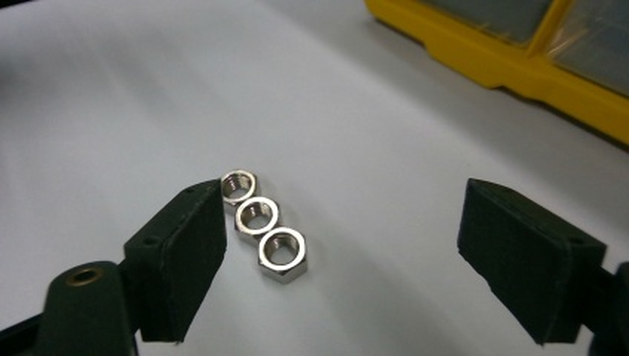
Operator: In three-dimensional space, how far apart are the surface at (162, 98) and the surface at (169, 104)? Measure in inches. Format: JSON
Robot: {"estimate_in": 0.4}
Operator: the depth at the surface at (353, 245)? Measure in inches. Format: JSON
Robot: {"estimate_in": 5.8}
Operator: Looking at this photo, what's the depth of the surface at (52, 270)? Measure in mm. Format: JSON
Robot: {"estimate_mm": 147}
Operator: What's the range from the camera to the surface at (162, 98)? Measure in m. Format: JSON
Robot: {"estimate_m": 0.220}
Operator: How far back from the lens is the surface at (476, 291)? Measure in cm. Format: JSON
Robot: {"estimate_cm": 13.3}
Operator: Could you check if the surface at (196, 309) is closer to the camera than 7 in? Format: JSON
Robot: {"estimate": true}
